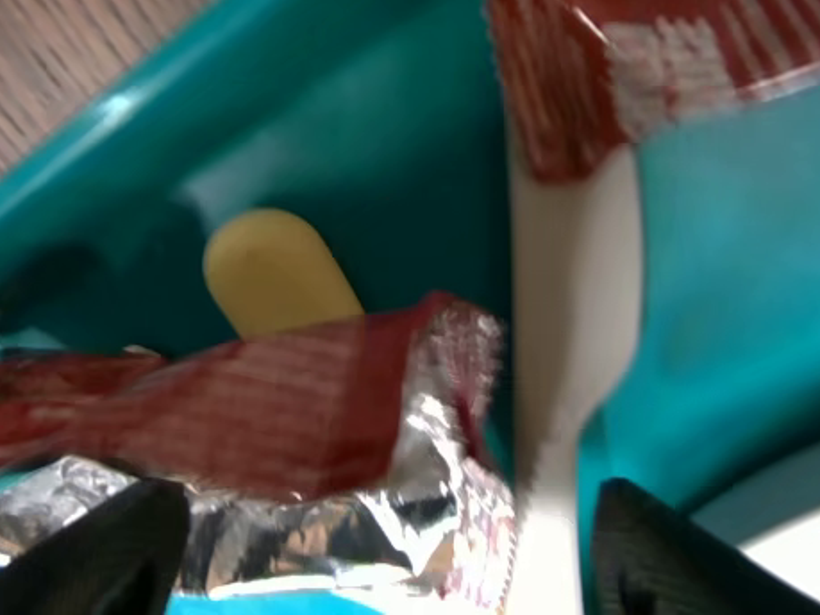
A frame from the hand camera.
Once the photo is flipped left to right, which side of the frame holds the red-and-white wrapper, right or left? Right
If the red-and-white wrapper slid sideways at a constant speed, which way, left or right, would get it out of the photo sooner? Left
